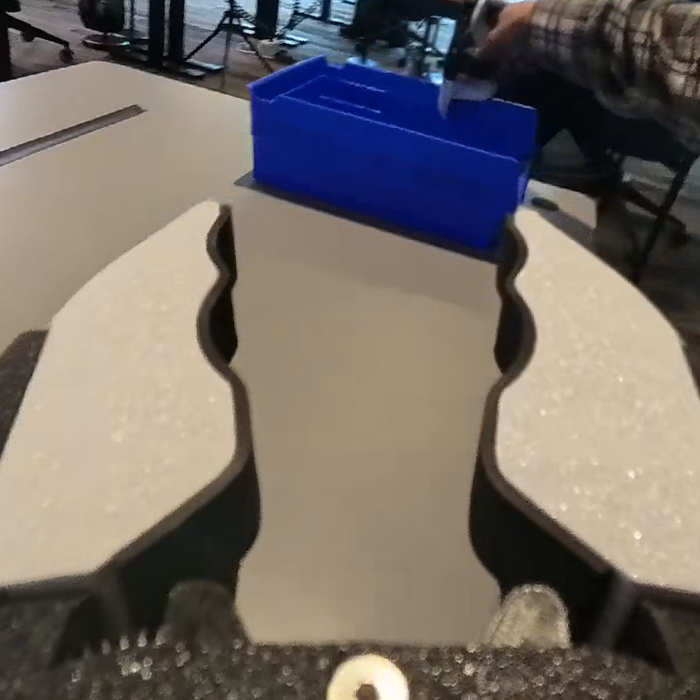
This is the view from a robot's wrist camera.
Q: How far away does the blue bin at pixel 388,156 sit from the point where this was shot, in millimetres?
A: 601 mm
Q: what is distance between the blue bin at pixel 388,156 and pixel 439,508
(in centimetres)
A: 35.8 cm
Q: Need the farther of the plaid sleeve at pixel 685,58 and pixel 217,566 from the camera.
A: the plaid sleeve at pixel 685,58
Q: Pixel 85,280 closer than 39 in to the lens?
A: yes
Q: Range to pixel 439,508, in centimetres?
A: 37.5 cm
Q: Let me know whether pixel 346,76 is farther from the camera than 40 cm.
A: yes
